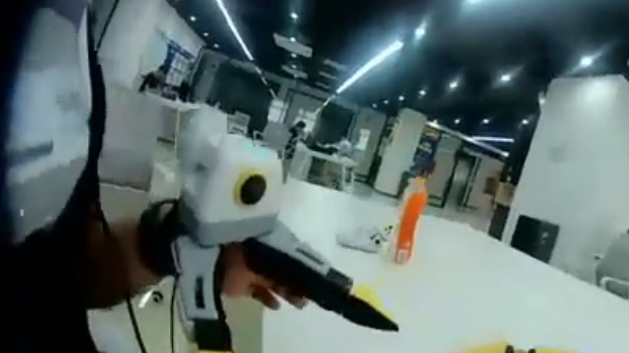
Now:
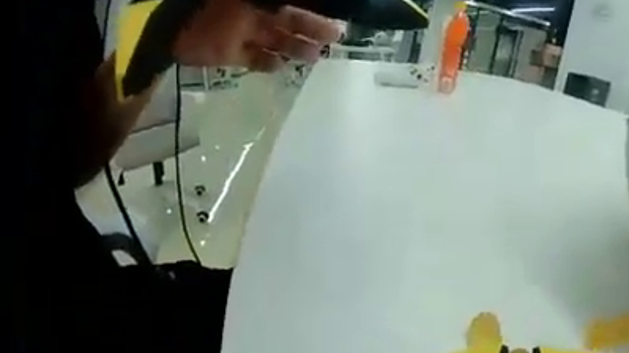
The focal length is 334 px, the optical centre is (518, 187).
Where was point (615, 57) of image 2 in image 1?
[567, 199]
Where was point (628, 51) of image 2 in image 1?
[579, 194]
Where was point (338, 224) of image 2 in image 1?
out of view
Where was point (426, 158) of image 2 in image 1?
out of view
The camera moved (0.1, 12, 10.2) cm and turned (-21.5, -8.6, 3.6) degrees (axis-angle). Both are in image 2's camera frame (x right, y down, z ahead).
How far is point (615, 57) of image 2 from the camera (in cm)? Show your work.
In image 1: (567, 199)
Lens distortion: too large to triangulate
Depth by eye ≈ 287.7 cm
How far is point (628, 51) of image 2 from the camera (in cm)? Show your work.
In image 1: (579, 194)
Lens distortion: too large to triangulate
Depth by eye ≈ 276.1 cm
